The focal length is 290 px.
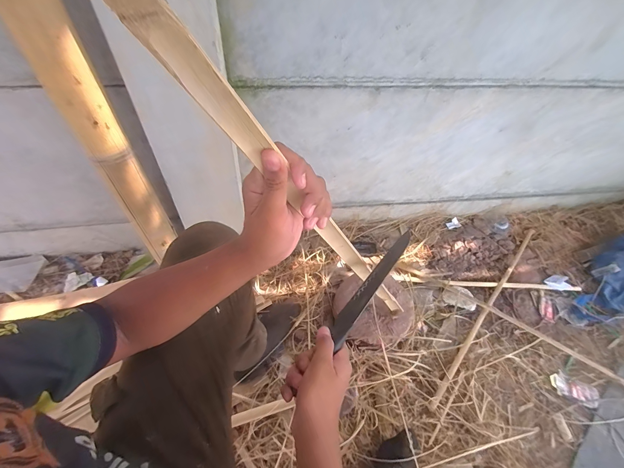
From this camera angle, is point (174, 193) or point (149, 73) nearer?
point (149, 73)

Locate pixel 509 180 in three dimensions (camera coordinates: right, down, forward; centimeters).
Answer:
(67.4, -18.4, 100.4)

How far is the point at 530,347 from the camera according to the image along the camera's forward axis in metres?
0.85

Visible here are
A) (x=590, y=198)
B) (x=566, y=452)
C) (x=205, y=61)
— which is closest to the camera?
(x=205, y=61)

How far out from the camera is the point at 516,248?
1053 mm

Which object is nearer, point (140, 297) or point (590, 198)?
point (140, 297)

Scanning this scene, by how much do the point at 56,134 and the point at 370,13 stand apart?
711 millimetres

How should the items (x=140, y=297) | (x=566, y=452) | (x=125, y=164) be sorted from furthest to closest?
1. (x=566, y=452)
2. (x=125, y=164)
3. (x=140, y=297)

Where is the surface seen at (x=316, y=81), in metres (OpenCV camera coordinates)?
(0.011, -0.345, 0.663)

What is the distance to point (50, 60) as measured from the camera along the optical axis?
17.89 inches

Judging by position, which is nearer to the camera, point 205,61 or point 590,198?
point 205,61

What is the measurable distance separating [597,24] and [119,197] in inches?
43.29

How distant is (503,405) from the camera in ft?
2.48

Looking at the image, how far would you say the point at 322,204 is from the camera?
297mm

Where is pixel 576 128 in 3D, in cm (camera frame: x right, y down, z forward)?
(77.2, -31.0, 86.0)

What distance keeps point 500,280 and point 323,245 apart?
59.9cm

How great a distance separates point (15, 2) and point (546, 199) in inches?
58.53

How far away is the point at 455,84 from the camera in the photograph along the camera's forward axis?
2.317ft

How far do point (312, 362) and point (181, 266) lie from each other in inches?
7.90

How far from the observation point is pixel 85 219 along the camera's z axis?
84.8cm

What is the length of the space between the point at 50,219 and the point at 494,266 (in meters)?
1.41

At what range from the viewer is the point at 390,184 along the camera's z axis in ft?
3.15

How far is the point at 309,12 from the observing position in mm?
548
